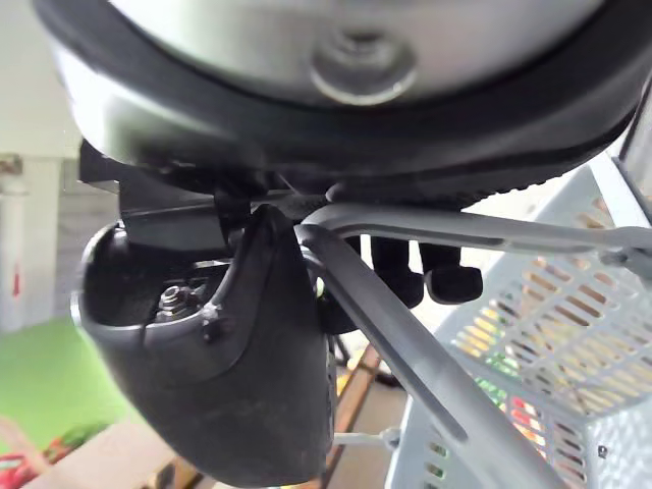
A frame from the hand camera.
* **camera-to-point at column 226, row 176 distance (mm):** 61
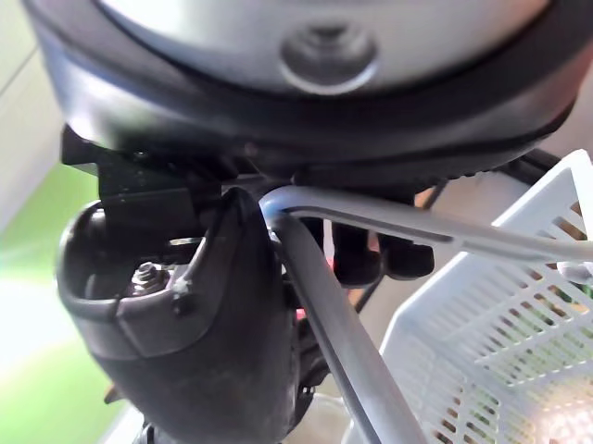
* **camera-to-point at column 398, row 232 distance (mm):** 88
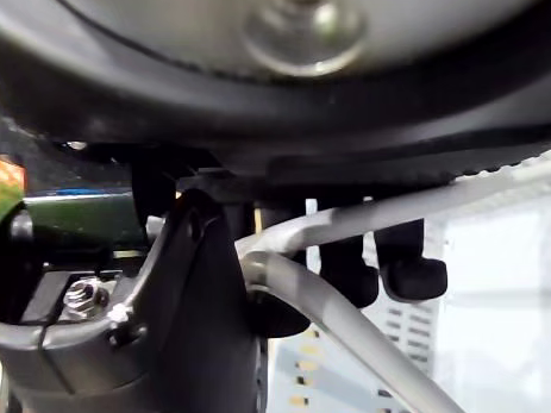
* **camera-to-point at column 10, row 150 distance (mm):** 64
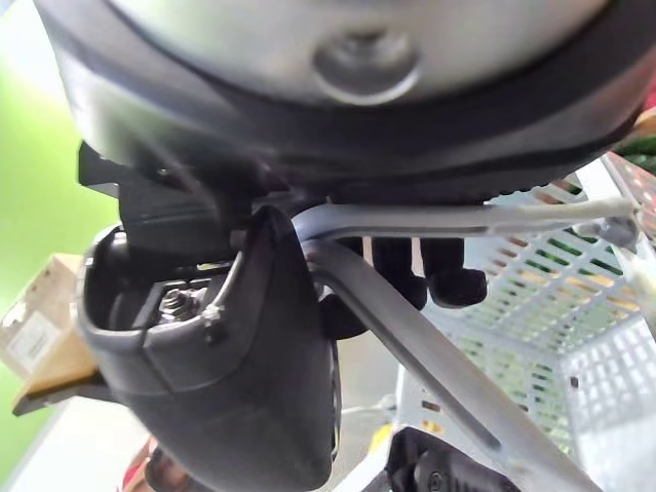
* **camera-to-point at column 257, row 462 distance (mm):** 70
